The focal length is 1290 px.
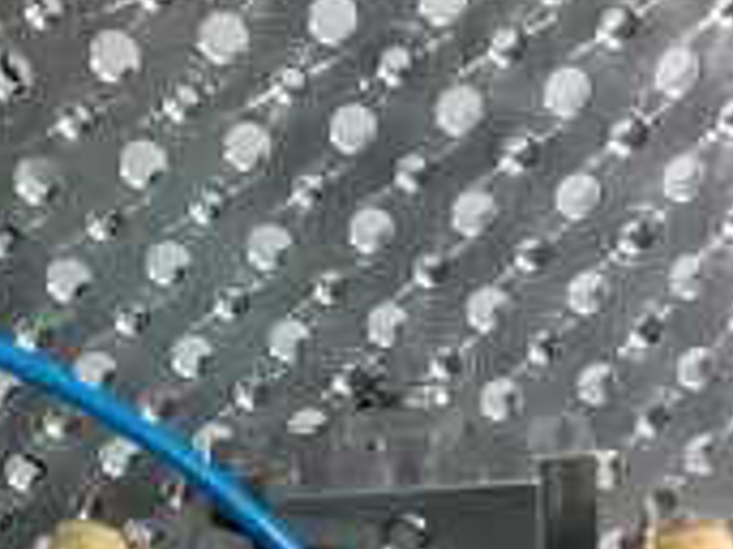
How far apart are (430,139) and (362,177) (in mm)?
15

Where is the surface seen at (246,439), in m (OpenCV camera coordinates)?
(-0.025, 0.034, 0.263)

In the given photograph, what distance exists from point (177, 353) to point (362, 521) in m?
0.128

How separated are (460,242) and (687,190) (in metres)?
0.044

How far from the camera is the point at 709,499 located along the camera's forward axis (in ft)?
0.881

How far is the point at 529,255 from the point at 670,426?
1.90 inches

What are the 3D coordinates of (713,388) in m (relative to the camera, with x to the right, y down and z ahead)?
(0.070, 0.023, 0.260)

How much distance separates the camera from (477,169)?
245 mm

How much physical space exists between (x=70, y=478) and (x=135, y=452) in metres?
0.015

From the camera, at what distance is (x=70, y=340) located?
0.255m

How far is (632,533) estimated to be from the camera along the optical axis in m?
0.271

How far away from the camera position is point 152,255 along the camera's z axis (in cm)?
25.0

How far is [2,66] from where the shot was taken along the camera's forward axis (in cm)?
23.7

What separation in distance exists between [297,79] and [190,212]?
0.107ft

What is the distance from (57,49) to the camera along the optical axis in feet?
0.776

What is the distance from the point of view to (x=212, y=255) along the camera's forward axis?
0.250 metres

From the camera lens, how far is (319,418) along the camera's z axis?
26.0 cm

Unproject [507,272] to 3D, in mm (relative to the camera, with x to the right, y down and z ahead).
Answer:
(28, 0, 251)
